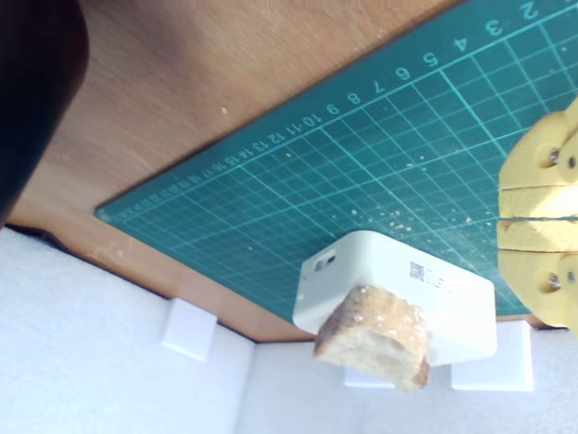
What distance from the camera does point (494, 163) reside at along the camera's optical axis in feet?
0.90

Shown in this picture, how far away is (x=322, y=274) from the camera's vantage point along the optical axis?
1.284ft

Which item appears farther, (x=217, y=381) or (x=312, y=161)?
(x=217, y=381)

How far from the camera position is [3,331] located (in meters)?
0.46

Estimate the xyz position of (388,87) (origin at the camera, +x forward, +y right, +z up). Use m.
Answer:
(0.241, 0.051, 0.067)

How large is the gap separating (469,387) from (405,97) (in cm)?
33.9

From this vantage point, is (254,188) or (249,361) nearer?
(254,188)

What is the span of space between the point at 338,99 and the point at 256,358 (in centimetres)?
52.6

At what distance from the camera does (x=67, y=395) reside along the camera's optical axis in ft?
1.62

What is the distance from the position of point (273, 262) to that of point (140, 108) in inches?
8.45

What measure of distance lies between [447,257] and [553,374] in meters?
0.17

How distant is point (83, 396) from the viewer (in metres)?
0.51

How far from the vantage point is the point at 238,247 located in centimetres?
43.7

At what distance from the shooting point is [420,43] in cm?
21.7

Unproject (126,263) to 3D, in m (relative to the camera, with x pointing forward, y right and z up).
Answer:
(0.542, -0.202, -0.057)

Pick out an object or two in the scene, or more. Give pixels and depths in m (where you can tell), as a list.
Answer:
- bread (374, 338)
- block (420, 277): 0.363 m

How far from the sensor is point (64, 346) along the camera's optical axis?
19.86 inches

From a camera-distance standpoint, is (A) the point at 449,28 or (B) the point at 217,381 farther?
(B) the point at 217,381
